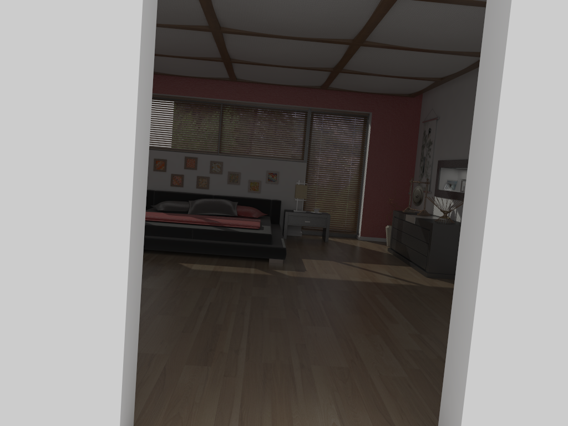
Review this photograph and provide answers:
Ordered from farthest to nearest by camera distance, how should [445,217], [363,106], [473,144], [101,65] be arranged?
[363,106]
[445,217]
[473,144]
[101,65]

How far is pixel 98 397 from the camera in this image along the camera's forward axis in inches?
66.7

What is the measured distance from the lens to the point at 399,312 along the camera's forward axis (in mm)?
3978

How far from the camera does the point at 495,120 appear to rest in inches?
65.9

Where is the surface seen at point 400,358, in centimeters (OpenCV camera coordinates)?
(70, 87, 295)

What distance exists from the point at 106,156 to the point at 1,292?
578mm

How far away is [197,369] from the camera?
2.56 metres

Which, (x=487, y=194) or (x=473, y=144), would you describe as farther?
(x=473, y=144)

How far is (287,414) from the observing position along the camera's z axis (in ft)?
7.12

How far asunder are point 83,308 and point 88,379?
0.25 m

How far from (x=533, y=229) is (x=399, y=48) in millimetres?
3653

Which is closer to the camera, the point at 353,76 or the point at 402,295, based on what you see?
the point at 402,295

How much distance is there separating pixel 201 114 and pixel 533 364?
23.1 feet

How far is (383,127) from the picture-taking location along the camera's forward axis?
8.03 meters

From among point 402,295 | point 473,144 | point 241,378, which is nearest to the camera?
point 473,144

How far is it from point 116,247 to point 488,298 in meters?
1.29

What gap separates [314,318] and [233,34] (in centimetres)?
294

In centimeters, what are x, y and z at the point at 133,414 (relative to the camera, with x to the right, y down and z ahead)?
(-58, 78, 190)

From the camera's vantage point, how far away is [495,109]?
1678 millimetres

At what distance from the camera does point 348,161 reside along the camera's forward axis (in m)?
8.29

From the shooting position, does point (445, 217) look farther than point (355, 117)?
No

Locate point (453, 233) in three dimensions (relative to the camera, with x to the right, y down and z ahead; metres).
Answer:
(1.88, 0.23, 5.47)

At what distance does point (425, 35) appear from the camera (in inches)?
169
